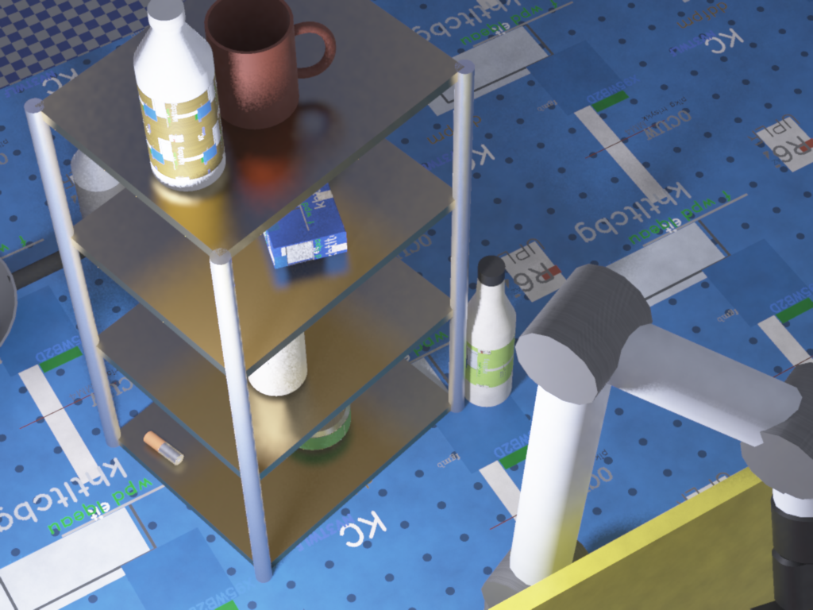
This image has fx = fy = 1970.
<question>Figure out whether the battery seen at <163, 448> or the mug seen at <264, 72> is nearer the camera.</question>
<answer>The mug is nearer the lens.</answer>
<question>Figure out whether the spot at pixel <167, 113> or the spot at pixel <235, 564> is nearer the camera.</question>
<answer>The spot at pixel <167, 113> is nearer the lens.</answer>
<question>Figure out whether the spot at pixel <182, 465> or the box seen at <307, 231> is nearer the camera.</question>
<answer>The box seen at <307, 231> is nearer the lens.</answer>
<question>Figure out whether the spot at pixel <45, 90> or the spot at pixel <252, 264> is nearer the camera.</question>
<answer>The spot at pixel <252, 264> is nearer the lens.</answer>
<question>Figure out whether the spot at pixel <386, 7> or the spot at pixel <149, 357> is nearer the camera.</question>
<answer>The spot at pixel <149, 357> is nearer the lens.</answer>
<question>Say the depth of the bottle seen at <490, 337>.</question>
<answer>Close to 7.1 feet.</answer>
